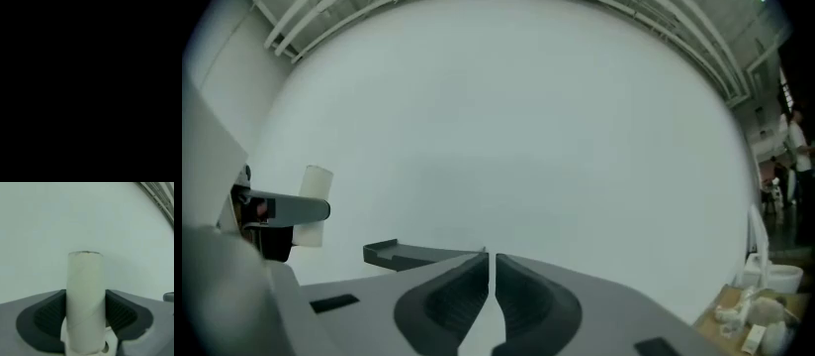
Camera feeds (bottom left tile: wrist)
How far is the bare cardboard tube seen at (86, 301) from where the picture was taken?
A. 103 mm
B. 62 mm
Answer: A.
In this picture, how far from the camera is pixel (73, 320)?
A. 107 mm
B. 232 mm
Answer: A.
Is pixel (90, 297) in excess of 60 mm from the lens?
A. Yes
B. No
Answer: A.
